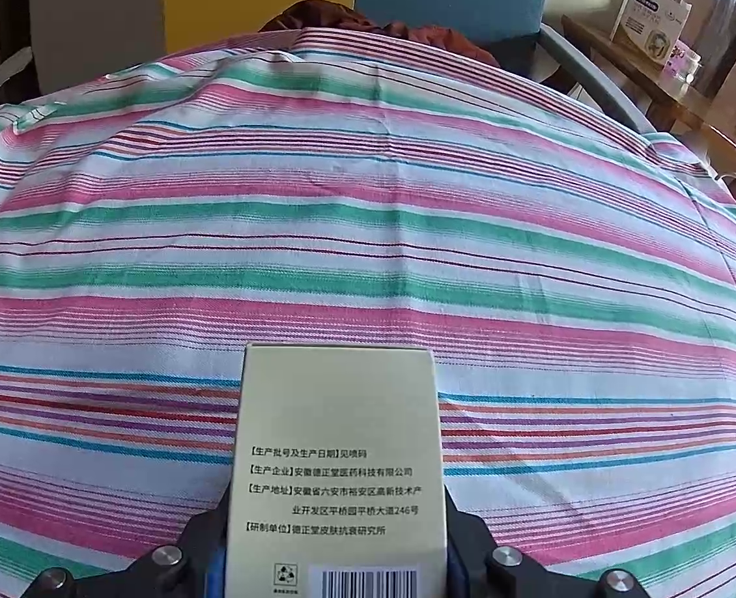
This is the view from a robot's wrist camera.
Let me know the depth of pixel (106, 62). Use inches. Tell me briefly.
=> Looks like 25.3 inches.
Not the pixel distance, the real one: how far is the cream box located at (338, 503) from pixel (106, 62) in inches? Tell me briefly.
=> approx 39.3 inches
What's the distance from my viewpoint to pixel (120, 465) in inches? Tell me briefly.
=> That's 4.7 inches.
